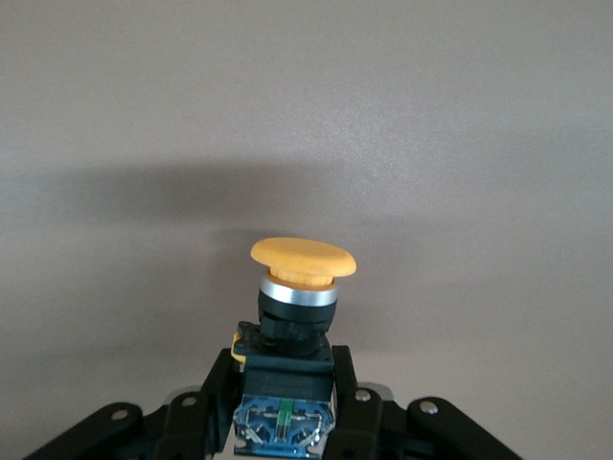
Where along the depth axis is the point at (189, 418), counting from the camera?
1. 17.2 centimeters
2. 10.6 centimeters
2.
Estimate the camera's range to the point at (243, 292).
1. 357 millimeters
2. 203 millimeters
2.
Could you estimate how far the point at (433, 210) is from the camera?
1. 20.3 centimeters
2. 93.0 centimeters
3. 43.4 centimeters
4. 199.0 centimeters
1.
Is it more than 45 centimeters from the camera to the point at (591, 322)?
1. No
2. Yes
1.
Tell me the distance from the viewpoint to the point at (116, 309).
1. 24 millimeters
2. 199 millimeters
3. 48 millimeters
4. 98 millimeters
2.
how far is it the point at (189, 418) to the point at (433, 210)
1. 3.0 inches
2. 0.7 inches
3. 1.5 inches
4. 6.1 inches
4.
